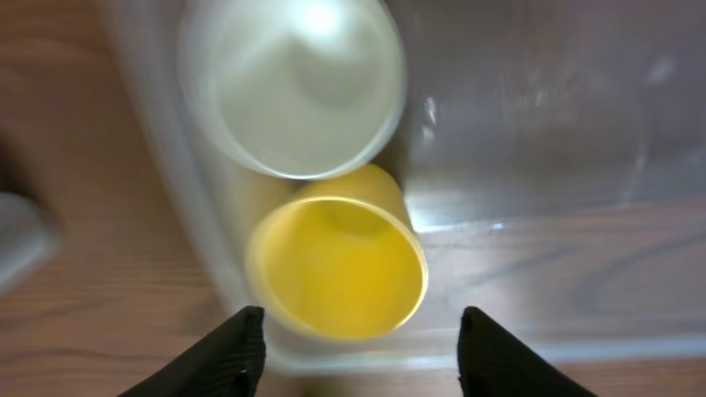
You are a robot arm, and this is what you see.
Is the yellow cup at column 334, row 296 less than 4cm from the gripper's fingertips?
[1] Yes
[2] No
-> 2
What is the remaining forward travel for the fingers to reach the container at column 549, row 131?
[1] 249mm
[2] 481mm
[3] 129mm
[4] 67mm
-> 3
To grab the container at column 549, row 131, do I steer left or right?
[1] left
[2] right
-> 2
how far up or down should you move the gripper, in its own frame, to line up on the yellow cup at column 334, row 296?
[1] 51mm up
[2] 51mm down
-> 2
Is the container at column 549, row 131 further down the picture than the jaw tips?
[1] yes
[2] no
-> 2
